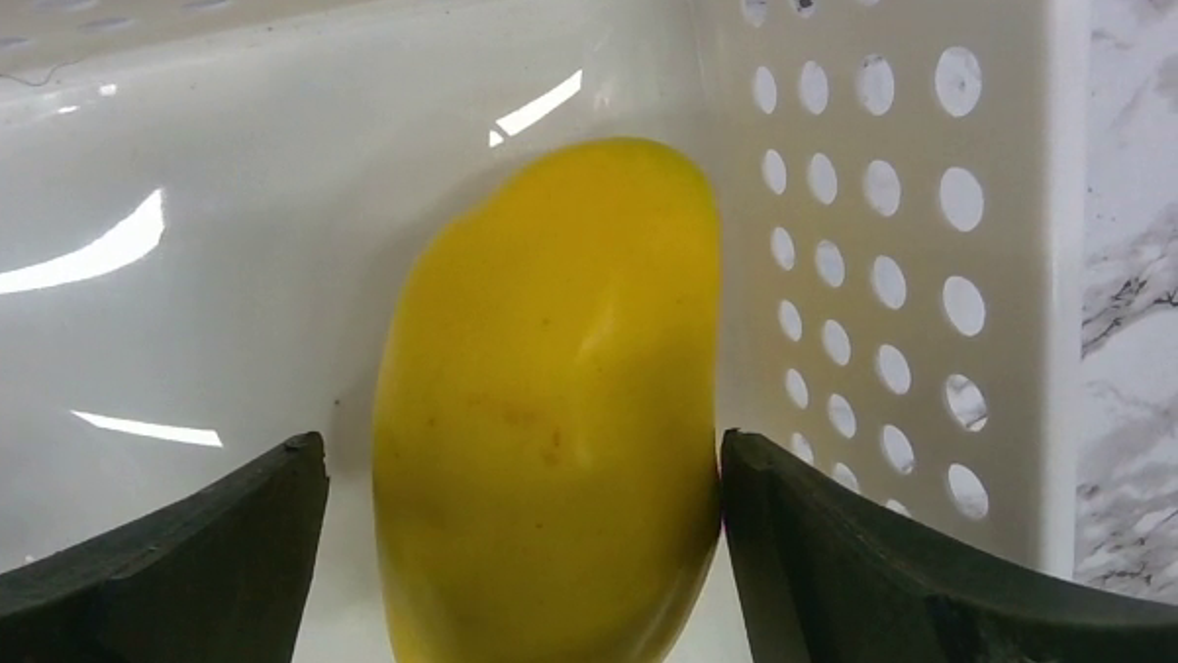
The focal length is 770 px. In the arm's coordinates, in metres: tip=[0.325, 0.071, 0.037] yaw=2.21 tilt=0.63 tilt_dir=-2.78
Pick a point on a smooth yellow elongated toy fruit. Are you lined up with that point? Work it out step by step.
Smooth yellow elongated toy fruit: pixel (543, 458)
Where the gripper would land if it went straight down: (526, 455)
Offset right in the image ≈ -0.002 m
Offset up in the image ≈ 0.013 m
Image right, in the arm's axes = (cos(yaw), sin(yaw)) = (cos(2.21), sin(2.21)) = (-0.597, 0.803)
Image up, in the arm's axes = (-sin(yaw), cos(yaw)) = (-0.803, -0.597)
Move = offset right · image right + offset up · image up = -0.002 · (-0.597, 0.803) + 0.013 · (-0.803, -0.597) = (-0.009, -0.009) m
Target = tip + move = (0.325, 0.071) + (-0.009, -0.009) = (0.316, 0.062) m
Length of the move = √((-0.009)² + (-0.009)²) = 0.013 m
Lined up (within 0.02 m)? 0.013 < 0.02, so yes
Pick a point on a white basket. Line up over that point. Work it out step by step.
White basket: pixel (261, 99)
Where the gripper would land if it went straight down: (526, 455)
Offset right in the image ≈ -0.046 m
Offset up in the image ≈ 0.068 m
Image right, in the arm's axes = (cos(yaw), sin(yaw)) = (cos(2.21), sin(2.21)) = (-0.597, 0.803)
Image up, in the arm's axes = (-sin(yaw), cos(yaw)) = (-0.803, -0.597)
Move = offset right · image right + offset up · image up = -0.046 · (-0.597, 0.803) + 0.068 · (-0.803, -0.597) = (-0.027, -0.078) m
Target = tip + move = (0.325, 0.071) + (-0.027, -0.078) = (0.298, -0.007) m
Length of the move = √((-0.027)² + (-0.078)²) = 0.083 m
Lined up already (within 0.02 m)? 0.083 ≥ 0.02, so no
